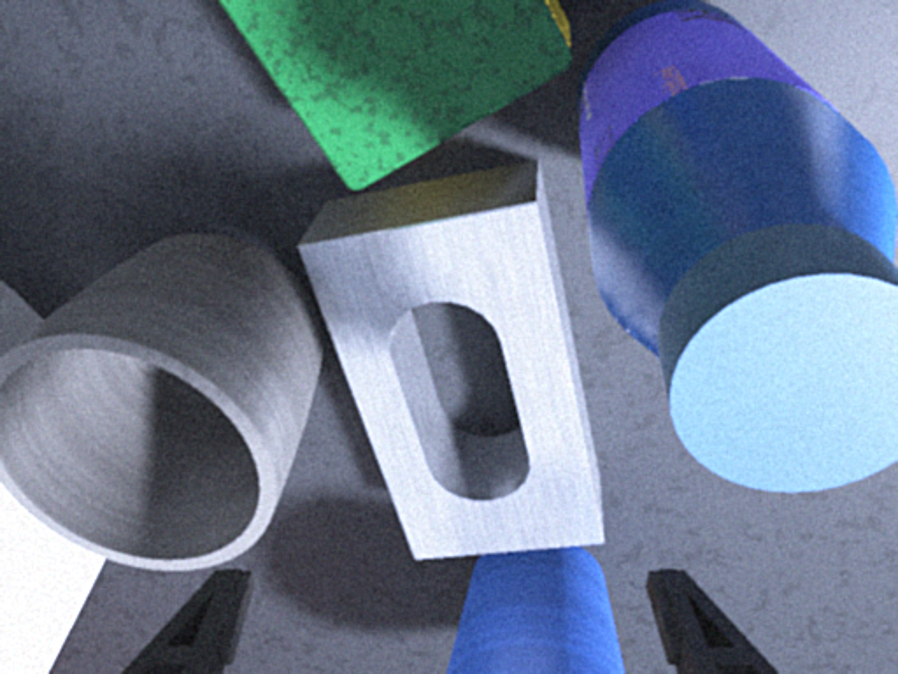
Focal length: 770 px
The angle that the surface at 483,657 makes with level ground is 83 degrees.
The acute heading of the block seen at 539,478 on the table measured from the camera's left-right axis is 76 degrees.
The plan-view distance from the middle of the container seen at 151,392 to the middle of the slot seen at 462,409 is 3 inches.
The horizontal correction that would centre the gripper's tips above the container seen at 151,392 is 3 inches.
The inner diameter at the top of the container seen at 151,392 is 3 inches.
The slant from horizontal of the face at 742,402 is 0 degrees.
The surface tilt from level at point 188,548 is 89 degrees.
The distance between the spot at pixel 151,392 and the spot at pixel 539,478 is 5 inches.
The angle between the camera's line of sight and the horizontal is 57 degrees.
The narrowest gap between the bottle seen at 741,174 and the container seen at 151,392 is 4 inches.
